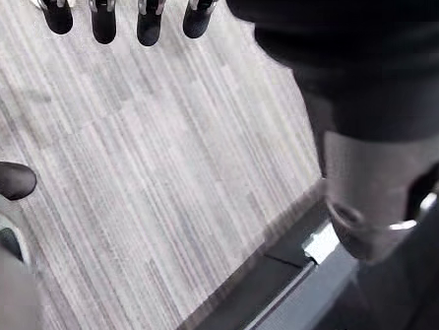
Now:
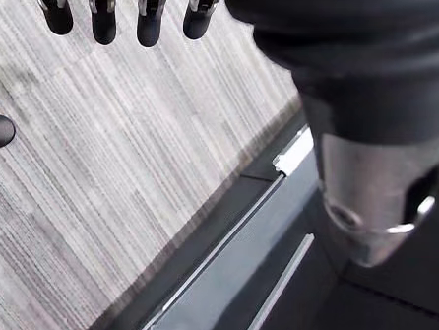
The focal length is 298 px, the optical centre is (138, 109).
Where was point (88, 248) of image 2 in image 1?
[93, 320]
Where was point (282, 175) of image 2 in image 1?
[313, 263]
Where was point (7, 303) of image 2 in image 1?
out of view
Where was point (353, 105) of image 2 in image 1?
on the gripper
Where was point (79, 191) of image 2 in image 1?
[91, 253]
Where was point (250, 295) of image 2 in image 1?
out of view
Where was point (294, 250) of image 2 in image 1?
out of view
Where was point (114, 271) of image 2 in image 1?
out of view
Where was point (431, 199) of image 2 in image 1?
on the gripper
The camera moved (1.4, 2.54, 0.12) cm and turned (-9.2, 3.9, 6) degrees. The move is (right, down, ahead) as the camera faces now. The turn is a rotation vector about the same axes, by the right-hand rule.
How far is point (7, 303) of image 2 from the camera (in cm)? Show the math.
In image 1: out of view, so can't triangulate
Estimated depth ≈ 52.9 cm
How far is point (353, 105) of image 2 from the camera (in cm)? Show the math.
In image 1: it moves with the camera, so can't triangulate
Estimated depth ≈ 6.6 cm
